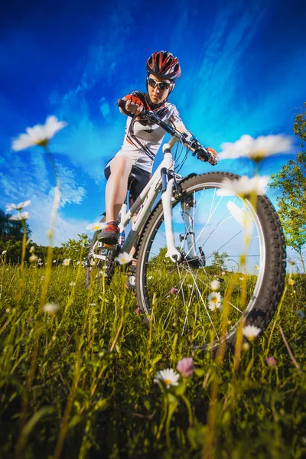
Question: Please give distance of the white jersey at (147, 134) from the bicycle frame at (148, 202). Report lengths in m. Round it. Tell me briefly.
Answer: Roughly 0.6 meters.

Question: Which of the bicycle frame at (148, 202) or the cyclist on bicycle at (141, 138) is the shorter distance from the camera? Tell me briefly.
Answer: Going with the bicycle frame.

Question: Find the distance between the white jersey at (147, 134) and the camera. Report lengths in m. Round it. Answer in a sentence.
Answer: The depth is 1.8 meters.

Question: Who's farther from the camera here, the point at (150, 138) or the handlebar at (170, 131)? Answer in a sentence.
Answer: The point at (150, 138) is more distant.

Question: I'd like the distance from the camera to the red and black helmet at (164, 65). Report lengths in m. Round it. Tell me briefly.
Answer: About 1.6 meters.

